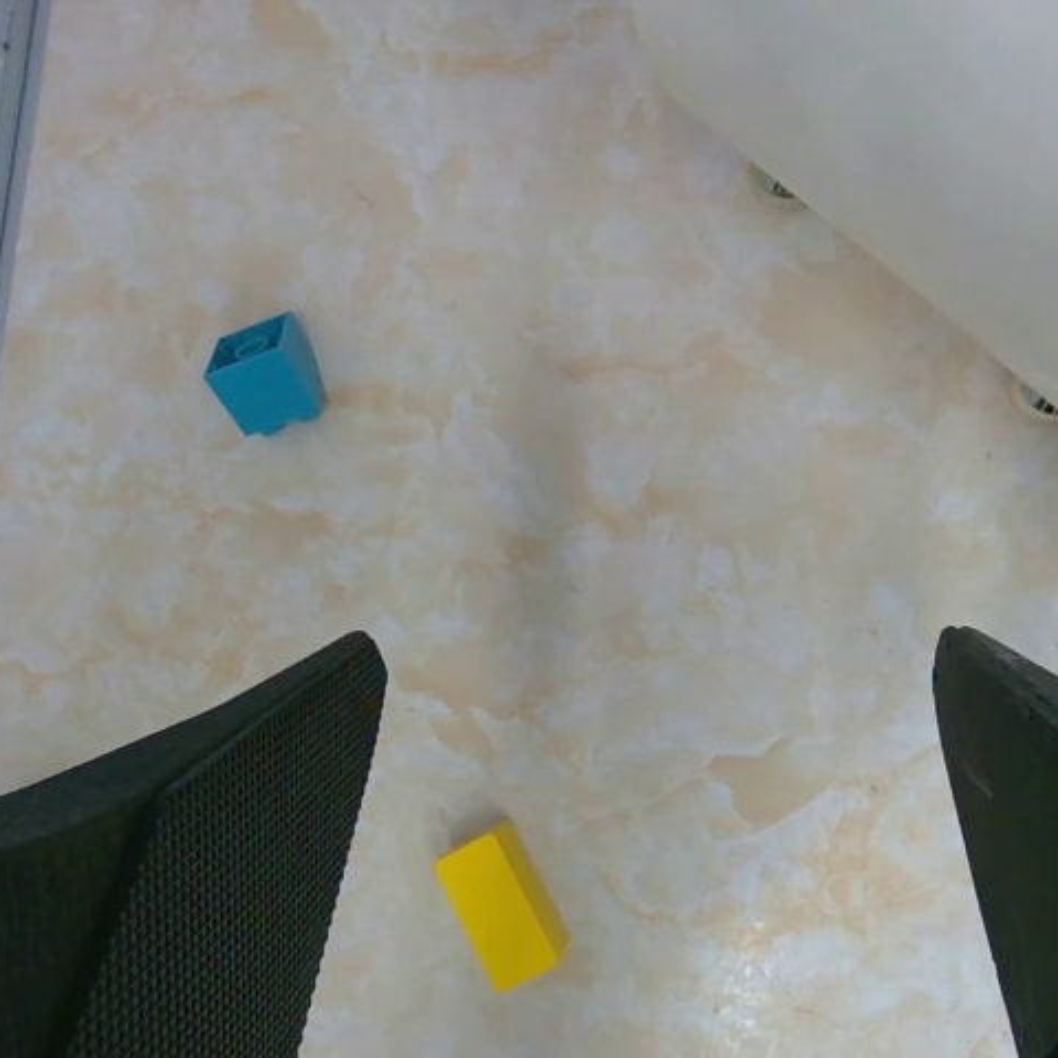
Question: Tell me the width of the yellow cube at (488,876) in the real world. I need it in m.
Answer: 0.030

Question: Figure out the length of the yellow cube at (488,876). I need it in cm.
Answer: 5.0

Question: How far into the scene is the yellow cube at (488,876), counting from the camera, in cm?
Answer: 32.7

